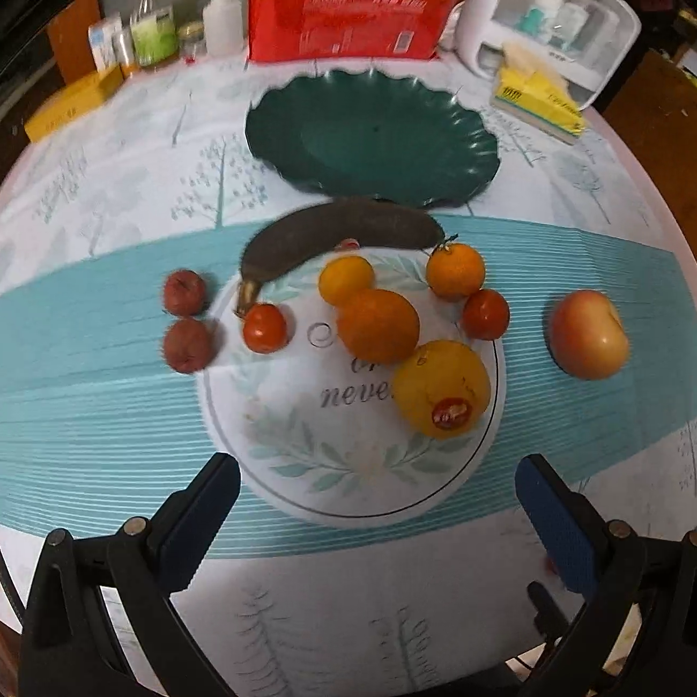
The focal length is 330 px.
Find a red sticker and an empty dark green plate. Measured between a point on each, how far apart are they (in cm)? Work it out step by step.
Red sticker: at (451, 414), depth: about 16.3 cm
Empty dark green plate: at (370, 140), depth: about 26.0 cm
Gap in the image plane: about 24.1 cm
Depth gap = 26.0 - 16.3 = 9.7 cm
Distance = sqrt(gap in the image plane^2 + depth gap^2) = sqrt(24.1^2 + 9.7^2) = 26.0 cm
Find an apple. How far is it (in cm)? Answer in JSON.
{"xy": [587, 334], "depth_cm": 18.8}
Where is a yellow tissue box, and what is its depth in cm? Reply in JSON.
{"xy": [536, 102], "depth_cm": 29.7}
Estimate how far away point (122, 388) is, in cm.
17.9
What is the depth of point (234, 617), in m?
0.154
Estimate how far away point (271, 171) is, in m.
0.242
